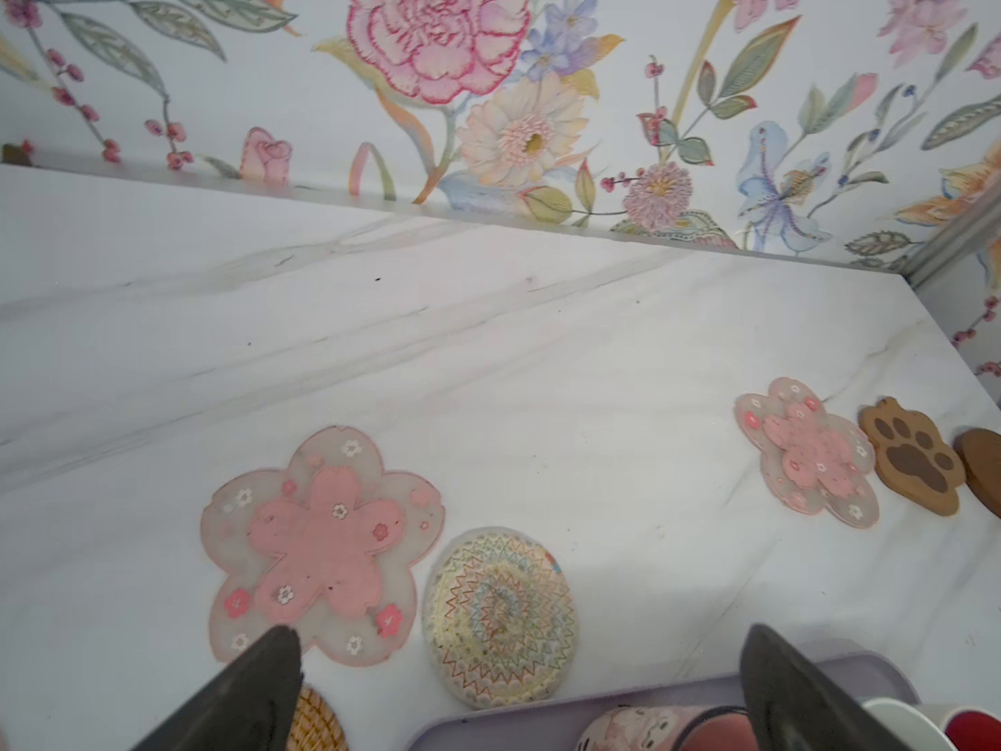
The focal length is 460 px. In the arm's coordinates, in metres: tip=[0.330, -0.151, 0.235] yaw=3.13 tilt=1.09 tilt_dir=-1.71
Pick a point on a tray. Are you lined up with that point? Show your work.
Tray: at (456, 745)
Going straight down, the gripper lands at: (431, 709)
Error right in the picture: about 0.016 m
Error up in the picture: about -0.017 m
Picture right, in the arm's axes = (cos(yaw), sin(yaw)) = (cos(3.13), sin(3.13)) = (-1.000, 0.012)
Picture up, in the arm's axes = (-sin(yaw), cos(yaw)) = (-0.012, -1.000)
Move = error right * picture right + error up * picture up = 0.016 * (-1.000, 0.012) + (-0.017) * (-0.012, -1.000) = (-0.016, 0.017) m
Target = tip + move = (0.330, -0.151) + (-0.016, 0.017) = (0.314, -0.134) m
Distance to move = sqrt((-0.016)^2 + 0.017^2) = 0.023 m
Lined up (within 0.02 m)? 0.023 >= 0.02, so no
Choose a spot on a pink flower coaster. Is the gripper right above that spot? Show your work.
Pink flower coaster: at (317, 534)
Going straight down, the gripper lands at: (431, 709)
Error right in the picture: about -0.085 m
Error up in the picture: about 0.094 m
Picture right, in the arm's axes = (cos(yaw), sin(yaw)) = (cos(3.13), sin(3.13)) = (-1.000, 0.012)
Picture up, in the arm's axes = (-sin(yaw), cos(yaw)) = (-0.012, -1.000)
Move = error right * picture right + error up * picture up = -0.085 * (-1.000, 0.012) + 0.094 * (-0.012, -1.000) = (0.084, -0.095) m
Target = tip + move = (0.330, -0.151) + (0.084, -0.095) = (0.414, -0.246) m
Distance to move = sqrt(0.084^2 + (-0.095)^2) = 0.127 m
Lined up (within 0.02 m)? 0.127 >= 0.02, so no
